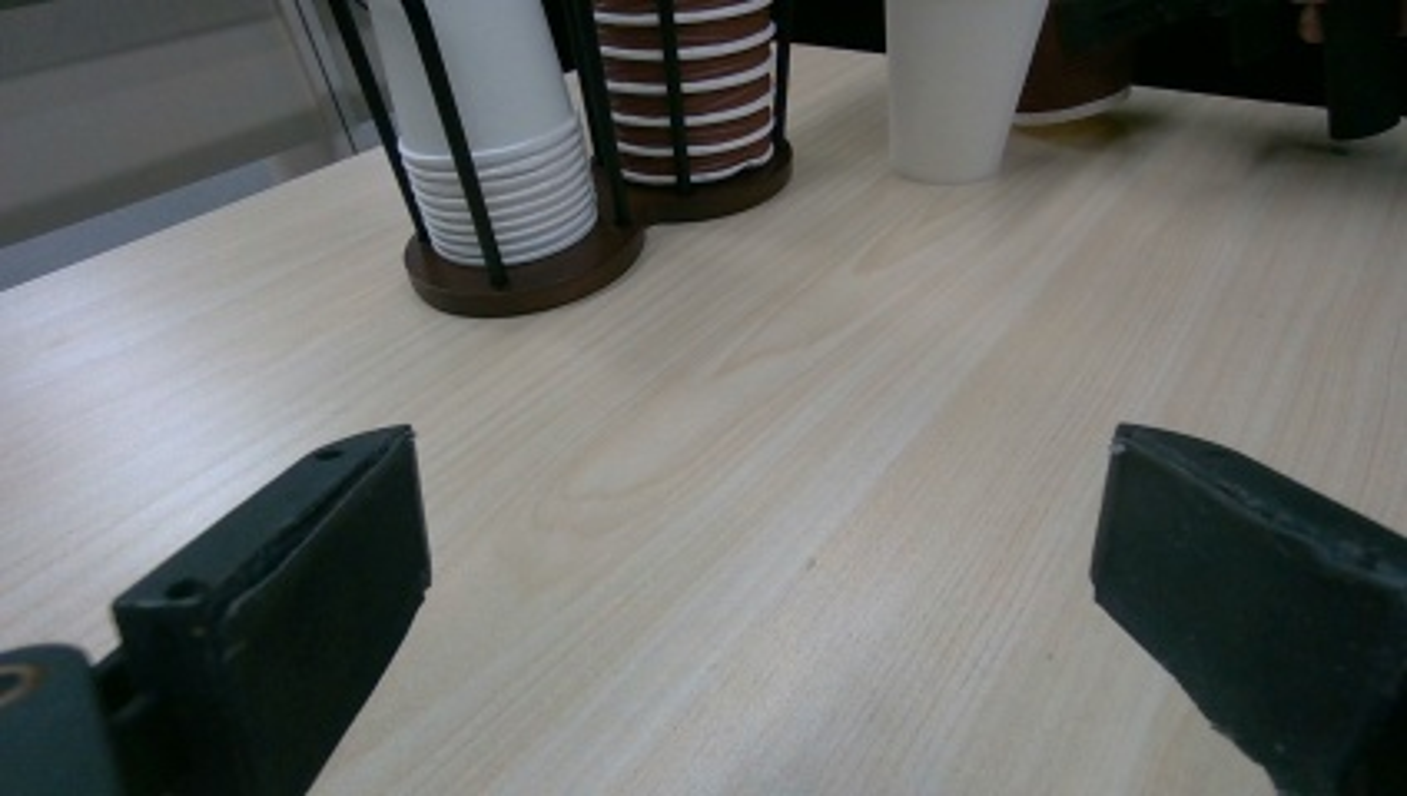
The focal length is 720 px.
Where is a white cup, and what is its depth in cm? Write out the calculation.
Location: (960, 41)
Endpoints: (890, 91), (1017, 91)
Apparent size = 1017 − 890 = 127 px
Real size ≈ 5.5 cm
Depth = focal length × real size / apparent size = 720 × 5.5 / 127 = 31.2 cm
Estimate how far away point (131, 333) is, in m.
0.308
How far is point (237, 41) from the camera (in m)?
1.326
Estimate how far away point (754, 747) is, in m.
0.152
